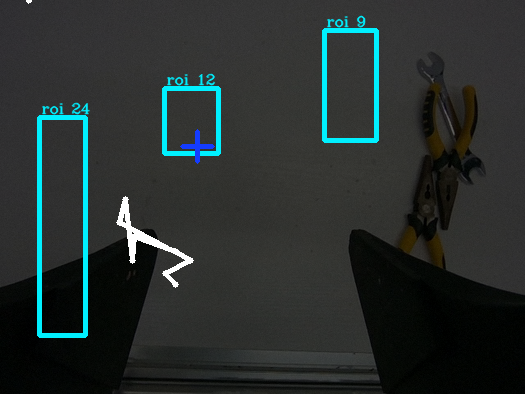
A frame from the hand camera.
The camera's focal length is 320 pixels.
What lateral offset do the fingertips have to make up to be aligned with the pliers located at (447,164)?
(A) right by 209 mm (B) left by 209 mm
(A) right by 209 mm

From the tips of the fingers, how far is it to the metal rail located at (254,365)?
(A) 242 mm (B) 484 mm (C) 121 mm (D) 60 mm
(A) 242 mm

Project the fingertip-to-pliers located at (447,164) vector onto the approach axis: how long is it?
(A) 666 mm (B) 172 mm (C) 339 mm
(B) 172 mm

